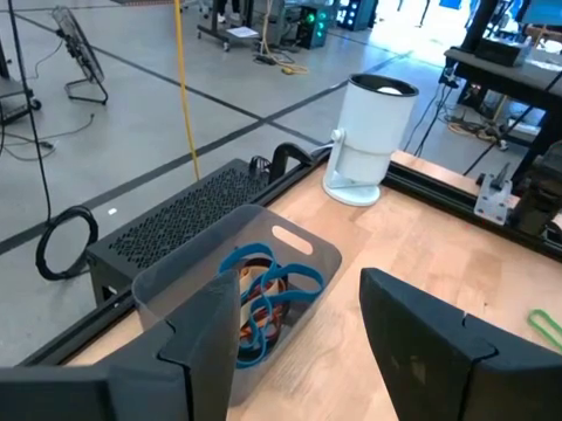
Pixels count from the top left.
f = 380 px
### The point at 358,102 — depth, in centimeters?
55.9 centimeters.

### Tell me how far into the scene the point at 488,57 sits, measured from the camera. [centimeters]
112.5 centimeters.

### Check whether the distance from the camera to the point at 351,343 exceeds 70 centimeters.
No.

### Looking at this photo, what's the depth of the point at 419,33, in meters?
5.816 meters.

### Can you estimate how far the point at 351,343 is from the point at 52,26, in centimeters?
474.8 centimeters.

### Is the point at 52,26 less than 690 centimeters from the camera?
Yes.

